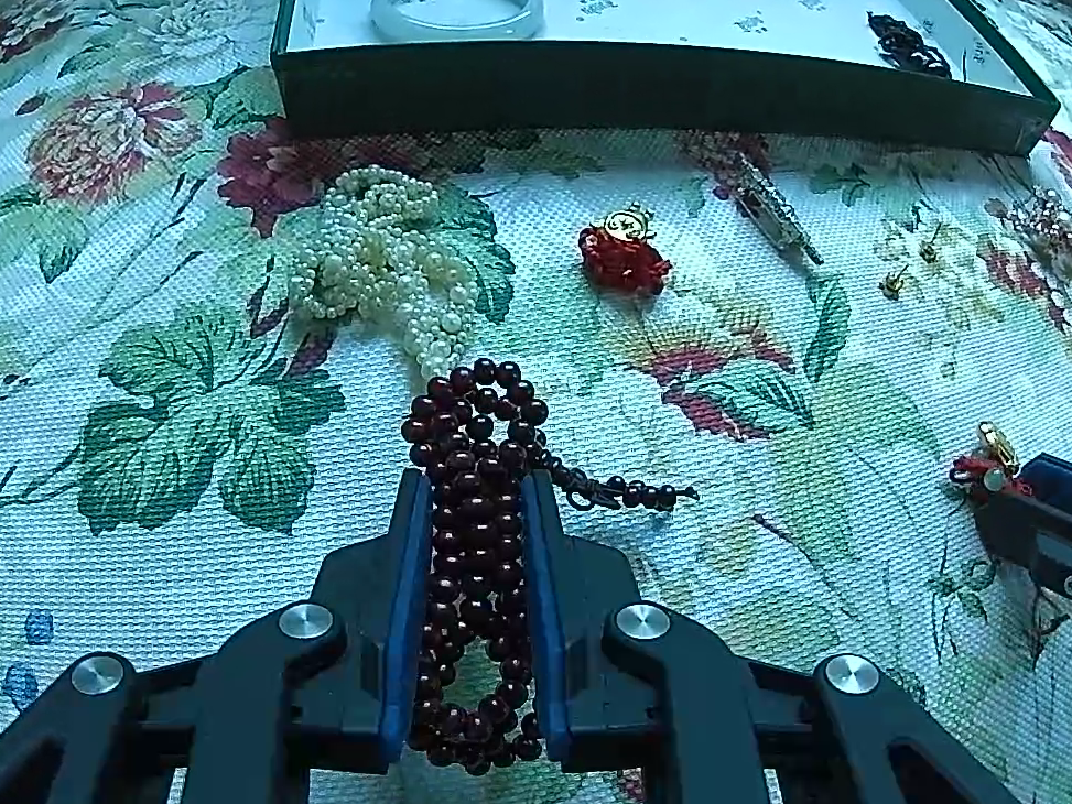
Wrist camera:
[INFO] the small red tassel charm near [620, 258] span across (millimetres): 19
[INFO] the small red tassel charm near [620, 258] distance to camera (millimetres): 179
